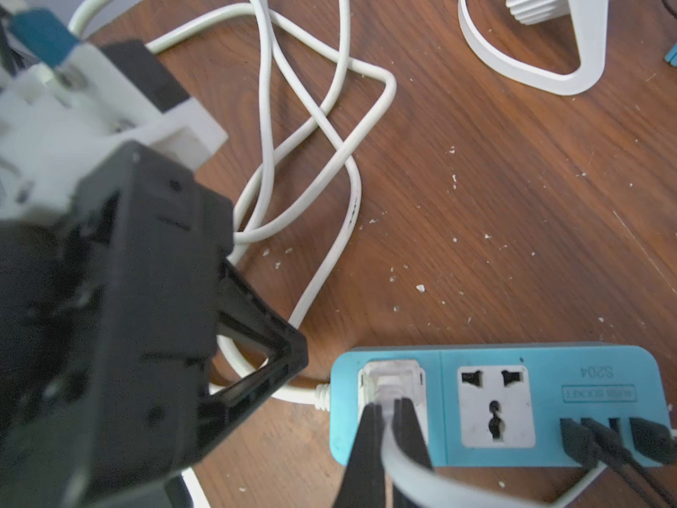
For this image, determine the depth of the point at 380,237. [cm] Number only.
18.4
How far apart, point to point, are the point at 266,73 and the point at 524,318? [cm] Number only.
23.6
Would you say the point at 524,318 is behind the point at 266,73, depth-wise, from the camera's view? Yes or no?
no
How far away does the point at 59,65 sit from the point where this was shot? [cm] Number only.
9.4
Determine the distance from the point at 52,31 to the point at 205,463. [cm] Number only.
19.4
The point at 52,31 closer than the point at 335,92? Yes or no?
yes
